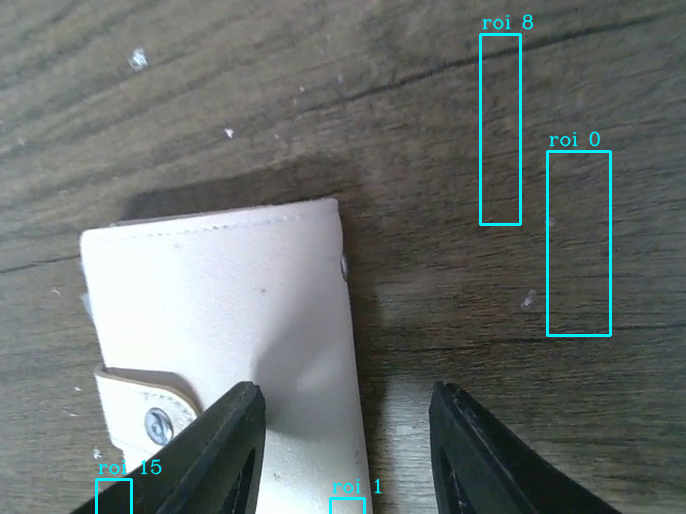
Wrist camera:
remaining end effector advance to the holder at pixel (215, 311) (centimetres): 1.3
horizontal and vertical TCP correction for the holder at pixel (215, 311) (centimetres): left: 3.1, up: 1.8
